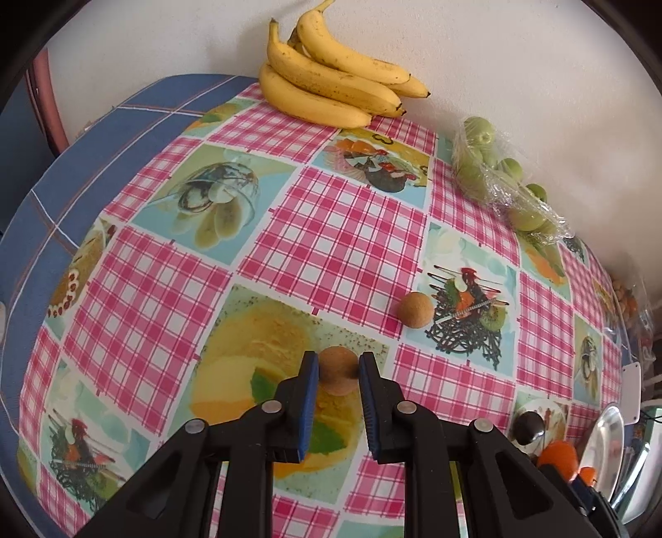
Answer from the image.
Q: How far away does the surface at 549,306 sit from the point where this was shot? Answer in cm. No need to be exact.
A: 22
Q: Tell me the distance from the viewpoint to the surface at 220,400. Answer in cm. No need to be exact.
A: 13
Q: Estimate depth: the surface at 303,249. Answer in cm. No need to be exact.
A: 18
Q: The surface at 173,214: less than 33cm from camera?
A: Yes
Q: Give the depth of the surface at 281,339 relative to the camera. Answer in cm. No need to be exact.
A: 16
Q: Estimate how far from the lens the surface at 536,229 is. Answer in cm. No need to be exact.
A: 23
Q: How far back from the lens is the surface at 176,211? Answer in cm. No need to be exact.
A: 18
